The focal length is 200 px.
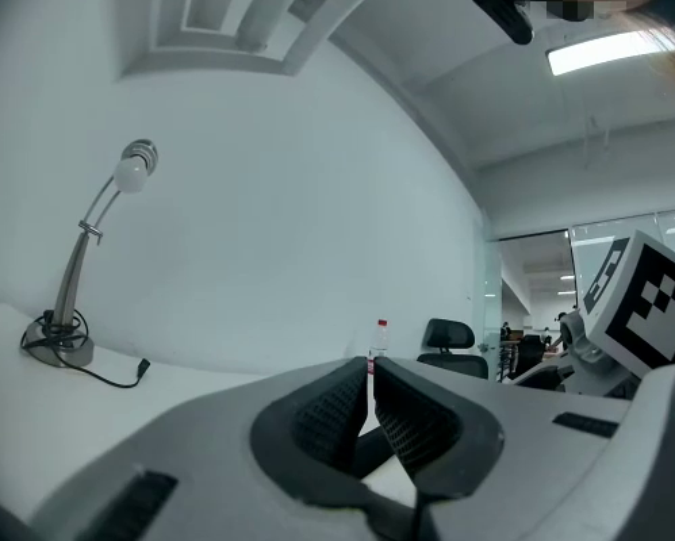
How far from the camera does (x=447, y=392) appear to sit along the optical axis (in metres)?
0.06

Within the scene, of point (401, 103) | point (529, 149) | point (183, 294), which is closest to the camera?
point (183, 294)

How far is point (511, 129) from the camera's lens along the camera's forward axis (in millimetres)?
1676

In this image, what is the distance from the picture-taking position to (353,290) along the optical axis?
0.82 meters

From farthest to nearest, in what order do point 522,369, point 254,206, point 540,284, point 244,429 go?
1. point 540,284
2. point 522,369
3. point 254,206
4. point 244,429

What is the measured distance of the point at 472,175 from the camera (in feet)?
7.67

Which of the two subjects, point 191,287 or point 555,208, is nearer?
point 191,287

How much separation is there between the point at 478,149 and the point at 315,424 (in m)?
3.38

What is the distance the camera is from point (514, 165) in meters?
2.02

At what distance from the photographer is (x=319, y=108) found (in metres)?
0.76

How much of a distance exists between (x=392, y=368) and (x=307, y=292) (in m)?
0.62

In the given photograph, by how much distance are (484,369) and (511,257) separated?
406.1 centimetres

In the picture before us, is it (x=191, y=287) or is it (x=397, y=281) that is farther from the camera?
(x=397, y=281)

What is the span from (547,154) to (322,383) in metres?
3.62

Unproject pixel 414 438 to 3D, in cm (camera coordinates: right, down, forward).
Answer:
(3.0, 7.2, 6.9)

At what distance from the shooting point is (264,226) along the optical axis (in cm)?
62.2

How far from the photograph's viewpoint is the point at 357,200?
0.86m

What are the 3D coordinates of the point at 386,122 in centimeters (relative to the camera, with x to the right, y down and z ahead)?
(27.3, -90.4, 104.0)

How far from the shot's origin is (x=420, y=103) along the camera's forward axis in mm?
1624

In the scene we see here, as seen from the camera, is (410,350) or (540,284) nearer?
(410,350)

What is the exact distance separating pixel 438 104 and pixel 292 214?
243.8 centimetres

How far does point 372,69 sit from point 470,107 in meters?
1.37

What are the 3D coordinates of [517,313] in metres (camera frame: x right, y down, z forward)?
(5.627, 1.461, 4.960)
